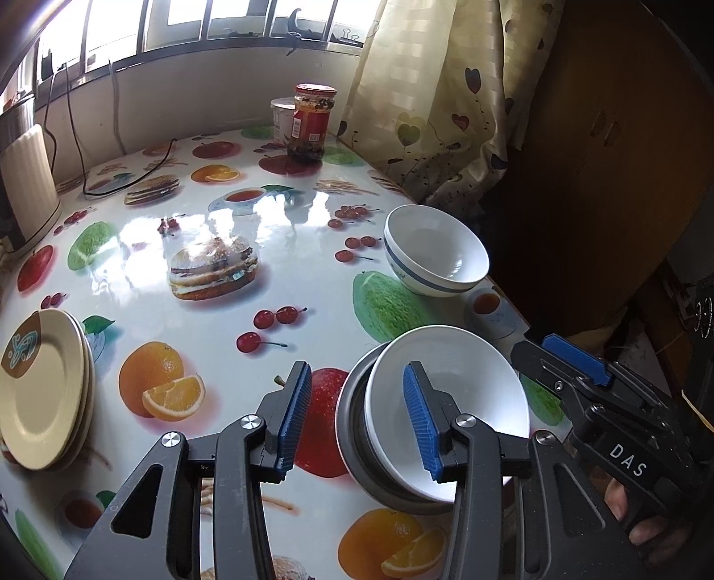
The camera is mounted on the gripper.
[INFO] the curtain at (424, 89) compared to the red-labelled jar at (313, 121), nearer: the red-labelled jar
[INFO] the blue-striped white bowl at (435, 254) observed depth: 29.1 centimetres
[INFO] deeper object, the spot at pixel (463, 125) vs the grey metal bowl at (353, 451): the spot at pixel (463, 125)
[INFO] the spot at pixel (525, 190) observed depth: 77.6 centimetres
